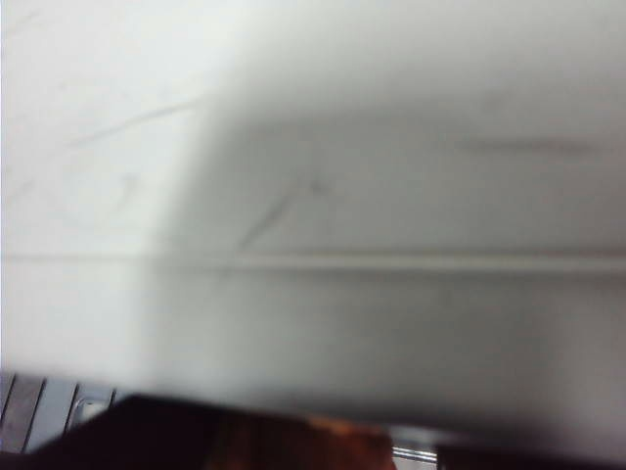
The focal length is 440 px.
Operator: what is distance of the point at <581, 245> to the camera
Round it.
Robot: Around 0.06 m
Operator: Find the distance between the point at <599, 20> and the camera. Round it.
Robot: Around 0.07 m
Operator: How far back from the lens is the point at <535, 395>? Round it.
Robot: Around 0.07 m
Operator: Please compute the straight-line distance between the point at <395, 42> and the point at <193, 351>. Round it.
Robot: Around 0.07 m
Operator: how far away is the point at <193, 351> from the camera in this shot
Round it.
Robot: Around 0.09 m
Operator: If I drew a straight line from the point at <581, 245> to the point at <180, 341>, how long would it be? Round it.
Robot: Around 0.07 m
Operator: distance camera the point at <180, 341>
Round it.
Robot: Around 0.09 m
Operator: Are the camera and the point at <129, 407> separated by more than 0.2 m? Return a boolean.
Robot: False
